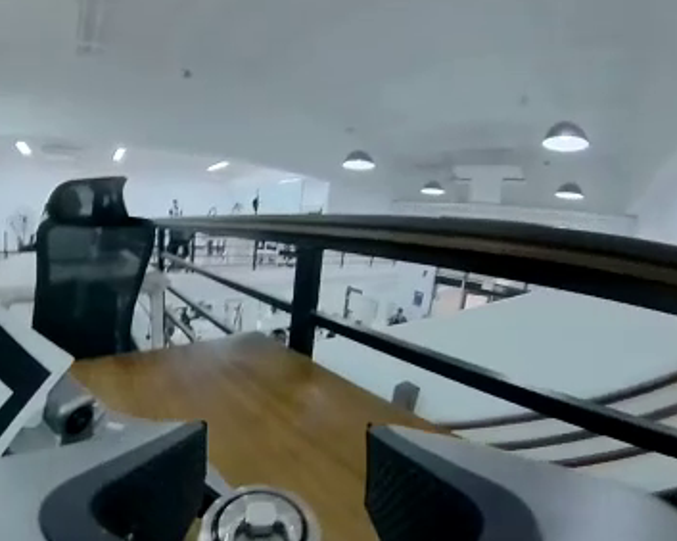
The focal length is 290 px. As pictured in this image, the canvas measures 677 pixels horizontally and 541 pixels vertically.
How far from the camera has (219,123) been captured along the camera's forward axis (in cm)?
401.2

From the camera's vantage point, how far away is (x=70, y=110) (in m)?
2.612

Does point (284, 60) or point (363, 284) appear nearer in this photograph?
point (284, 60)

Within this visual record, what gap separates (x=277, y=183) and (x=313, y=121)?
1.505 meters

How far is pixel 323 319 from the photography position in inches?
25.83

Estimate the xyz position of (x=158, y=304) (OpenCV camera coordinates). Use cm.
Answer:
(-80.3, 14.7, 112.6)

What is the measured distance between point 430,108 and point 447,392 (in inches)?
177.88

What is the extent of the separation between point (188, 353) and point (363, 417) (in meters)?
0.342

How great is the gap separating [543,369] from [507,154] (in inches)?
205.70

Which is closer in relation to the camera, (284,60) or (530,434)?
(530,434)

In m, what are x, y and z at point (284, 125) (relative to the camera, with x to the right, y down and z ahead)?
(-0.869, -2.529, 4.685)

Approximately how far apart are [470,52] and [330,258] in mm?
4958

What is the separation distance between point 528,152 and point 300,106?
438.3 centimetres

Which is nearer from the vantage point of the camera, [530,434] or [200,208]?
[530,434]

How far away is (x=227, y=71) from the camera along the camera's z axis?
3.770 metres

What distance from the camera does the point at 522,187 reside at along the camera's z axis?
5.529m

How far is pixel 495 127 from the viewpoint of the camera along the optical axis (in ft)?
15.673

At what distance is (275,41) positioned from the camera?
318.8 centimetres

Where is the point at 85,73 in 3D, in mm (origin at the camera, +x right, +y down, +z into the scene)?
(-3254, -2762, 2560)

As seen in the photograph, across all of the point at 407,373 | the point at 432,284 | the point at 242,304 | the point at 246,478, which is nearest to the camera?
the point at 246,478

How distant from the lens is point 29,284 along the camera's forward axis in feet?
2.237

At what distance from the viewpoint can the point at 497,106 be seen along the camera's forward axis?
4115mm

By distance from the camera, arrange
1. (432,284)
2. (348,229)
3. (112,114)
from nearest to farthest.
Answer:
(348,229)
(112,114)
(432,284)
